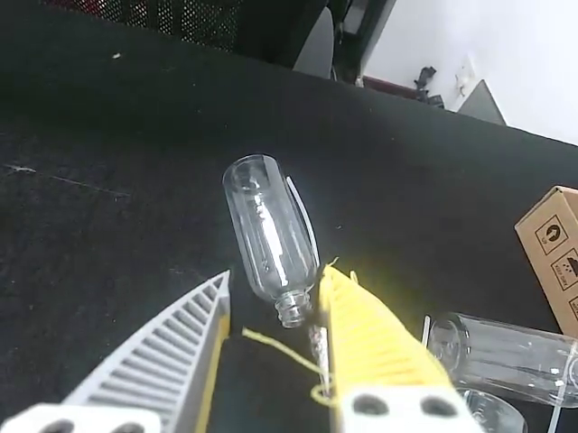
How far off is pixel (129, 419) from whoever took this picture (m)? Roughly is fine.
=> 0.07m.
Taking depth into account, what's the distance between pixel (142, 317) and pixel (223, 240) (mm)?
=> 80mm.
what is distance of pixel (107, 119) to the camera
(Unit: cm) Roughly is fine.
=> 39cm.
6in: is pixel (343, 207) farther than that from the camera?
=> Yes.
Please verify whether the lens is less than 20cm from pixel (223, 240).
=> No.
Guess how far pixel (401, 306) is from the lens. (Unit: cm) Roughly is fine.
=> 28cm.
